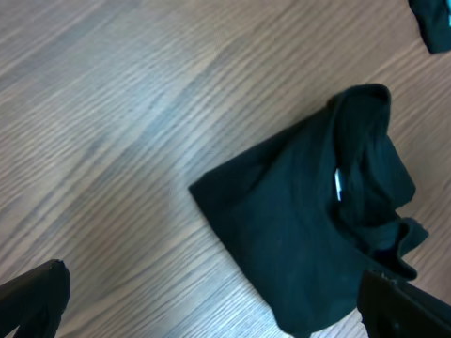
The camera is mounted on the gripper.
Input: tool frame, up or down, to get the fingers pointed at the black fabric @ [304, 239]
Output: Shift down.
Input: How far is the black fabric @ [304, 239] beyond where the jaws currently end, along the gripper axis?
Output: I'd say 13.4 centimeters.
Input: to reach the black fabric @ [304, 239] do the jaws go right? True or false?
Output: true
